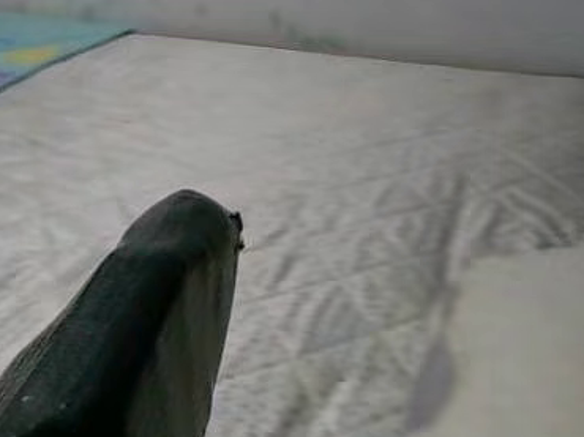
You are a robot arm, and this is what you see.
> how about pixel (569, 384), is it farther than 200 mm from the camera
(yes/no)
Yes
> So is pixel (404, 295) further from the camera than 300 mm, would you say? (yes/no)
Yes
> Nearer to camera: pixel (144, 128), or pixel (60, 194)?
Pixel (60, 194)
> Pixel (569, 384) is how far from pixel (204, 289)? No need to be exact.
346 mm
